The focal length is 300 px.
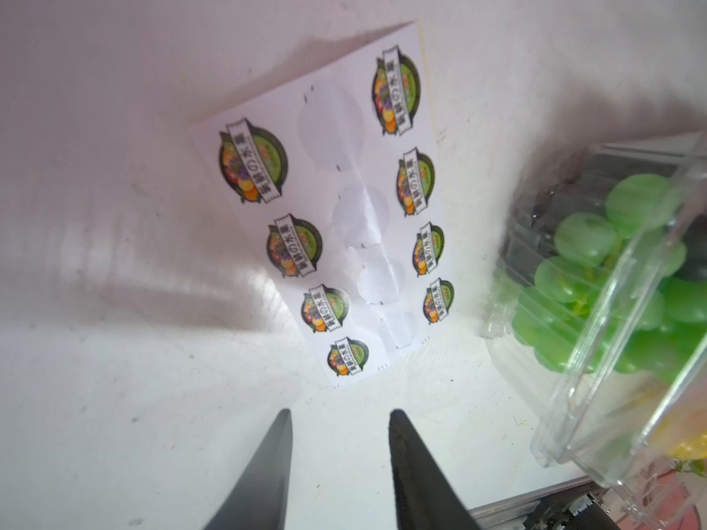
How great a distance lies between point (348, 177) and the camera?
99 millimetres

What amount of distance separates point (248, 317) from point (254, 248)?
0.026 metres

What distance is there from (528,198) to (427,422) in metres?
0.140

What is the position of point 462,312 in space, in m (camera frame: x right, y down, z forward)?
(0.056, 0.023, 0.156)

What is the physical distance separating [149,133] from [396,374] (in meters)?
0.142

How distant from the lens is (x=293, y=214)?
0.318 ft

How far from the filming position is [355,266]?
11.6cm

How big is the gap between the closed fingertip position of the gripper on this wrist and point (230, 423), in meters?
0.060

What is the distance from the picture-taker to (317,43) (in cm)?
7.8

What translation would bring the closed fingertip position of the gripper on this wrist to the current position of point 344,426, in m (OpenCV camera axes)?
(-0.001, 0.033, 0.065)

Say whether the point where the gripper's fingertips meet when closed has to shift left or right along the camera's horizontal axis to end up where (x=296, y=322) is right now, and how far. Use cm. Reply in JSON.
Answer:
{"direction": "left", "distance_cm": 1.9}

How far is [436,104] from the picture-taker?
0.100 metres

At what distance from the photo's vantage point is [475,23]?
9.2 cm

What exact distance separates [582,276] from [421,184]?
6.7cm

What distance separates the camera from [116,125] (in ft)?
0.225

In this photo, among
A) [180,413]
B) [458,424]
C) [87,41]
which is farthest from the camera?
[458,424]

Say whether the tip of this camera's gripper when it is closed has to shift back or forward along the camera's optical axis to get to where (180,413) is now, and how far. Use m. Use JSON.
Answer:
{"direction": "forward", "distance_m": 0.018}

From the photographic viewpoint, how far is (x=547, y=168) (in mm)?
132

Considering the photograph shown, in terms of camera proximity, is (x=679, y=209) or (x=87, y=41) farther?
(x=679, y=209)

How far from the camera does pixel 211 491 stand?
14.2 cm

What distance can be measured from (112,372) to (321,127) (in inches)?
3.98

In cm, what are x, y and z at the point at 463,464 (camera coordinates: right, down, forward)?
(8.9, 15.3, 24.9)

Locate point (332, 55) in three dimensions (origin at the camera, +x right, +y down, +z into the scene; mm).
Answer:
(-6, -54, 81)

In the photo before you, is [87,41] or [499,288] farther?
[499,288]

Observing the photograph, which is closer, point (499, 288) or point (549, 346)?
point (549, 346)

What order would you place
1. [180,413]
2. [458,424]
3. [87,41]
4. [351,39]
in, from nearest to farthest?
1. [87,41]
2. [351,39]
3. [180,413]
4. [458,424]

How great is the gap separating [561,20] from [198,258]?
0.471 ft
